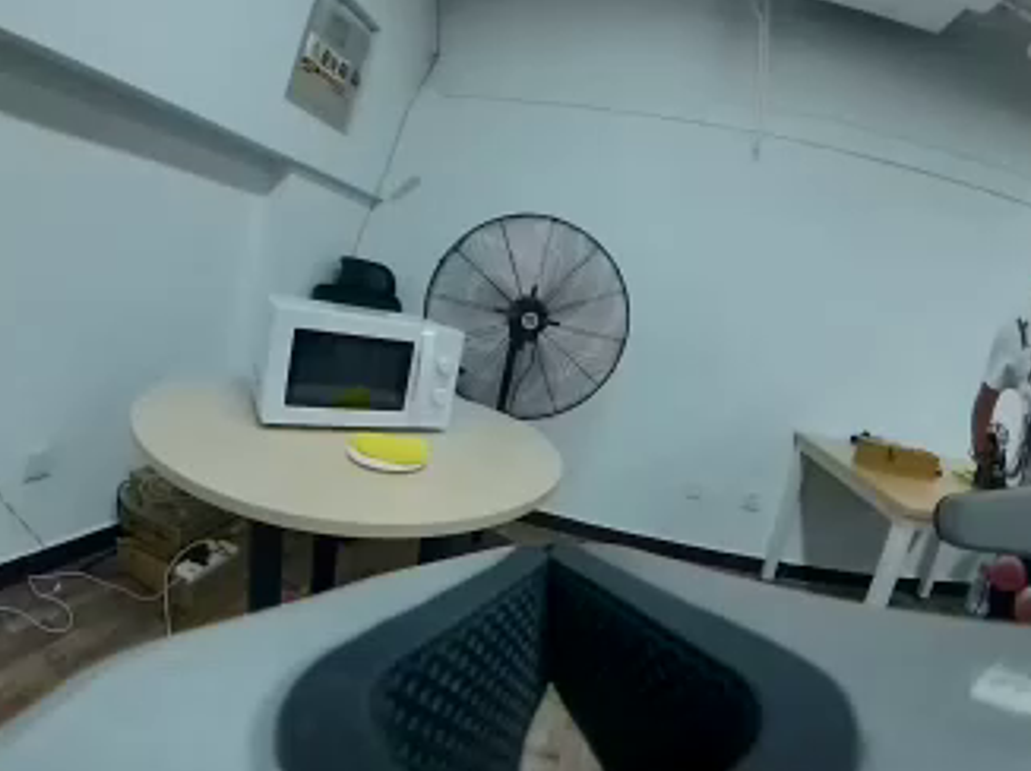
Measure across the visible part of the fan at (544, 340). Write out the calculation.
Actual size ≈ 78.3 cm
Opposite edges: (489, 222), (574, 405)
Size in the image = √((574 − 489)² + (405 − 222)²) = 202 px
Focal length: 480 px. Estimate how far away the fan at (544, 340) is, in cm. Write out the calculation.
Depth = focal length × actual size ÷ size in the image = 480 × 78.3 ÷ 202 = 186.1 cm
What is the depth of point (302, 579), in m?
1.435
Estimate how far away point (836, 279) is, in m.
2.046
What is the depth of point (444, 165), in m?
2.403
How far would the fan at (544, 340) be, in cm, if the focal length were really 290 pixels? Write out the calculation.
Depth = focal length × actual size ÷ size in the image = 290 × 78.3 ÷ 202 = 112.4 cm
